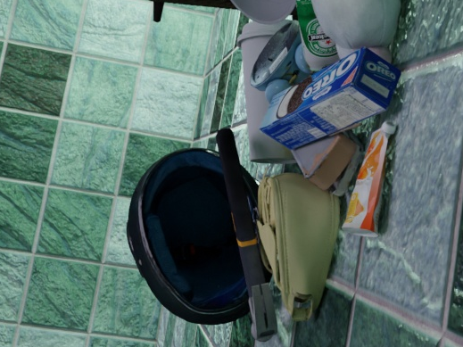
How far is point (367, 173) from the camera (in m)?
0.886
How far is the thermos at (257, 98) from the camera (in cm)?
133.6
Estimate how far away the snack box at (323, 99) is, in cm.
98.7
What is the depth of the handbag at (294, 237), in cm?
112.1
